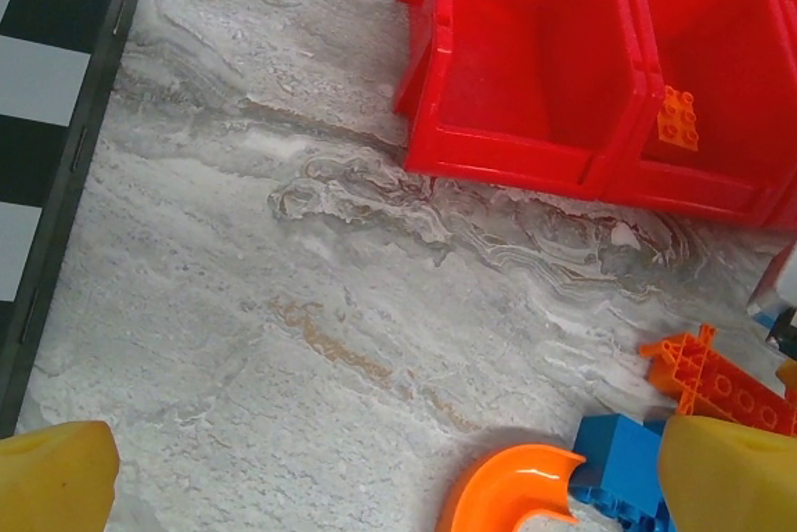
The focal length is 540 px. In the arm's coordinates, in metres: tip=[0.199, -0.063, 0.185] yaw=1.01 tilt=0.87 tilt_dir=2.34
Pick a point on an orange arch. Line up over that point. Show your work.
Orange arch: pixel (516, 484)
Going straight down, the gripper lands at: (279, 462)
Offset right in the image ≈ 0.115 m
Offset up in the image ≈ -0.009 m
Image right, in the arm's axes = (cos(yaw), sin(yaw)) = (cos(1.01), sin(1.01)) = (0.532, 0.847)
Image up, in the arm's axes = (-sin(yaw), cos(yaw)) = (-0.847, 0.532)
Move = offset right · image right + offset up · image up = 0.115 · (0.532, 0.847) + (-0.009) · (-0.847, 0.532) = (0.069, 0.093) m
Target = tip + move = (0.199, -0.063) + (0.069, 0.093) = (0.268, 0.030) m
Distance to move = √(0.069² + 0.093²) = 0.116 m
Lined up before moving (within 0.02 m)? 0.116 ≥ 0.02, so no
